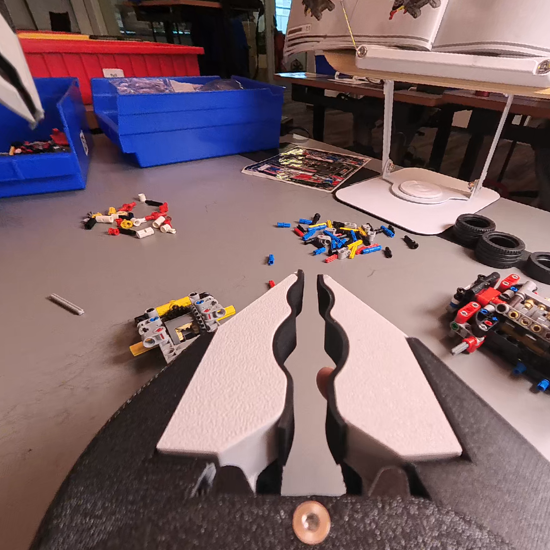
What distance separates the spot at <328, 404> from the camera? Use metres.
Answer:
Approximately 0.070 metres.
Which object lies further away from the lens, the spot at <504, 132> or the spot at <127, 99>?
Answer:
The spot at <504, 132>, I'd say.
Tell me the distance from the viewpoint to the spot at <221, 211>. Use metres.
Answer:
It's roughly 0.423 metres from the lens.
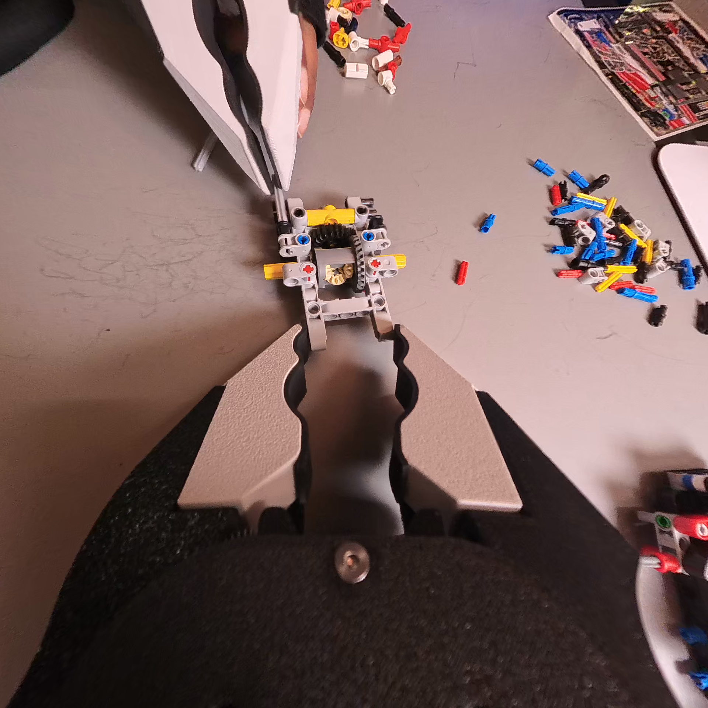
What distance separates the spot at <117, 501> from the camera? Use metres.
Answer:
Approximately 0.062 metres.
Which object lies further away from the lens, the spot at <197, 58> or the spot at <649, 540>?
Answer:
The spot at <649, 540>, I'd say.
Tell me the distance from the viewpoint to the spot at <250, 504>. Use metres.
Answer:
It's roughly 0.063 metres from the lens.
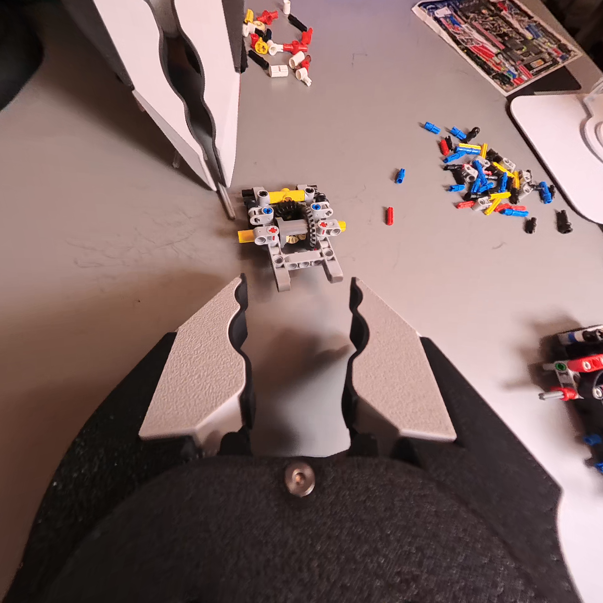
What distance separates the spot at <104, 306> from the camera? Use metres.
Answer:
Approximately 0.149 metres.
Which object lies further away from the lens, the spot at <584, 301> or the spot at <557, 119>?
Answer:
The spot at <557, 119>, I'd say.
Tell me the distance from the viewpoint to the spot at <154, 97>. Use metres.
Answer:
It's roughly 0.145 metres from the lens.
